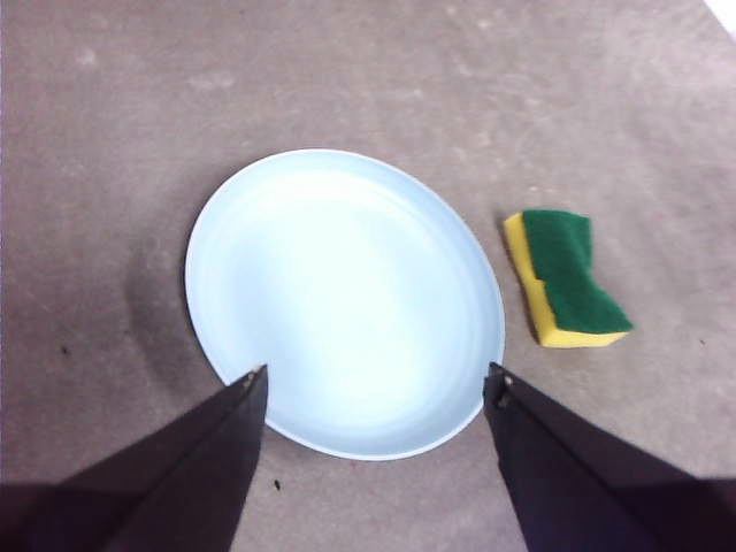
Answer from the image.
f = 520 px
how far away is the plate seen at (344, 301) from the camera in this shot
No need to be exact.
337 millimetres
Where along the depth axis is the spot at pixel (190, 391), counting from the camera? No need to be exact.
278 millimetres
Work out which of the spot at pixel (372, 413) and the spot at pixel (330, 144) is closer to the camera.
The spot at pixel (372, 413)
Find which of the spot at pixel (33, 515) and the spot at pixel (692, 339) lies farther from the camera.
The spot at pixel (692, 339)
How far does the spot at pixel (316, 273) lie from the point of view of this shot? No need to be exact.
338 millimetres
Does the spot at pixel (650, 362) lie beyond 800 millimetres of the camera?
No
